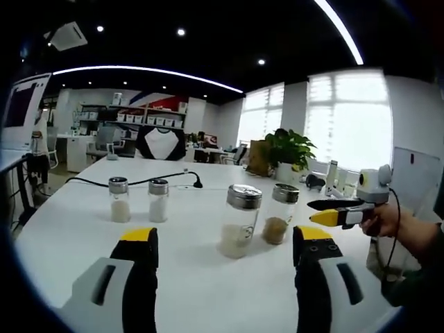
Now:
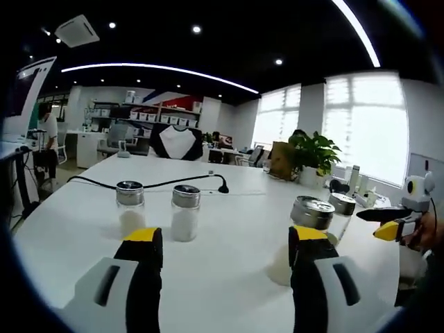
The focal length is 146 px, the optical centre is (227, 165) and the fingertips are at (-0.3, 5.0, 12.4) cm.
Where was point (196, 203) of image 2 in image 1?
[165, 191]
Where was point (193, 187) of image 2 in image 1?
[164, 180]
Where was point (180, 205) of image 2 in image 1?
[153, 193]
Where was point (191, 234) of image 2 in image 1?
[163, 216]
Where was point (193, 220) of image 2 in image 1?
[163, 205]
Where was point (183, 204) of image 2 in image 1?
[155, 192]
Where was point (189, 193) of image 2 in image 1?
[161, 185]
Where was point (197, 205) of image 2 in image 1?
[166, 192]
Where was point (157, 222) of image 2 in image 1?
[139, 210]
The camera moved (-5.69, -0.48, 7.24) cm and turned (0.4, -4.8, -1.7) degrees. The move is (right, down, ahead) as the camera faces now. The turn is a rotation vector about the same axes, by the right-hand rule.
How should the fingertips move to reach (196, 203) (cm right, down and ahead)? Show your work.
Match in image 1: (165, 191)
Lens distortion: too large to triangulate
Depth by eye ≈ 20.9 cm
Right of the camera ≈ -4.6 cm
Down from the camera ≈ 5.7 cm
From the fingertips = (right, down, depth) - fingertips = (-4.6, 5.7, 20.9) - (-0.3, 5.0, 12.4) = (-4.3, 0.7, 8.5) cm
Between the fingers? no
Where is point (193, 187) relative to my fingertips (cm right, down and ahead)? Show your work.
Match in image 1: (164, 180)
Lens distortion: too large to triangulate
Depth by eye ≈ 23.0 cm
Right of the camera ≈ -5.4 cm
Down from the camera ≈ 3.7 cm
From the fingertips = (right, down, depth) - fingertips = (-5.4, 3.7, 23.0) - (-0.3, 5.0, 12.4) = (-5.1, -1.3, 10.6) cm
Between the fingers? no
